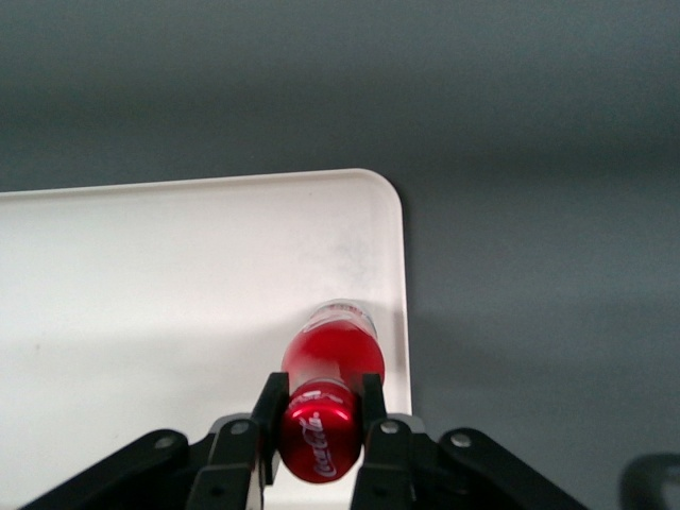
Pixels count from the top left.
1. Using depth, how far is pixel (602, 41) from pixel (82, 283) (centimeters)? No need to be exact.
46cm
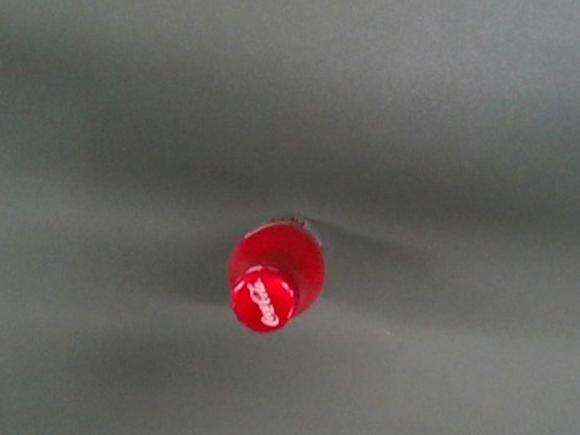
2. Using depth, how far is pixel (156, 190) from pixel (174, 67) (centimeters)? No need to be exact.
9cm
